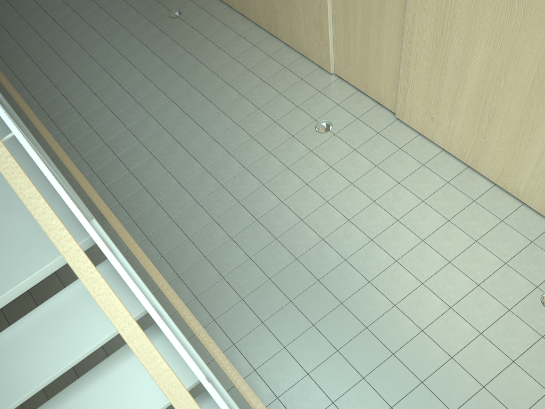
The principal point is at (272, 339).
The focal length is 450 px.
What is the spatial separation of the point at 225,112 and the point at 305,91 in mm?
959

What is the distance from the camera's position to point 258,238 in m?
4.45

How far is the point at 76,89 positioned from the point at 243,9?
2.43 metres

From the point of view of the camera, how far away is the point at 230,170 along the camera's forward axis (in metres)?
4.89

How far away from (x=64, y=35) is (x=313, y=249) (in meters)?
5.39

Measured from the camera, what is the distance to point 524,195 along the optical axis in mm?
4049

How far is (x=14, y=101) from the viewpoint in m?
6.06

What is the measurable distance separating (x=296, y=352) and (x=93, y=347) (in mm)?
1803

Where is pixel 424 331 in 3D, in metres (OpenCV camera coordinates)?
(1.27, -0.07, 3.77)

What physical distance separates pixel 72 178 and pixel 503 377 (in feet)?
16.3

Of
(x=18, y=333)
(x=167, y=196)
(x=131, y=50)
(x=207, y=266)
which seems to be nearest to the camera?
(x=18, y=333)

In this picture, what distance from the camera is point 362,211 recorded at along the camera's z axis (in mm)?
4378

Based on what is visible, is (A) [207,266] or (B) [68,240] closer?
(B) [68,240]

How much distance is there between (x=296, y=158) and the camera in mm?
4806

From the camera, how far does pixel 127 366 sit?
2.63m

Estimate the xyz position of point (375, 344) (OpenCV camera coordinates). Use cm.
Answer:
(86, 4, 379)

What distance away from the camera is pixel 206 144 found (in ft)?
16.8

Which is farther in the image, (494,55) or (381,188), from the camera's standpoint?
(381,188)

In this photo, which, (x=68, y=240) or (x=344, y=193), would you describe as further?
(x=344, y=193)

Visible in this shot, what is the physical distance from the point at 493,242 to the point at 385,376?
63.0 inches

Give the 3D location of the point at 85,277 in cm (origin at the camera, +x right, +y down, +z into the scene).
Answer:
(-76, -25, 184)

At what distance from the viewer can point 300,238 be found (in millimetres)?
4367

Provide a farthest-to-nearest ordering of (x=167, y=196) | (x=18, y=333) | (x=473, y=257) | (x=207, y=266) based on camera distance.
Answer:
(x=167, y=196) > (x=207, y=266) > (x=473, y=257) > (x=18, y=333)
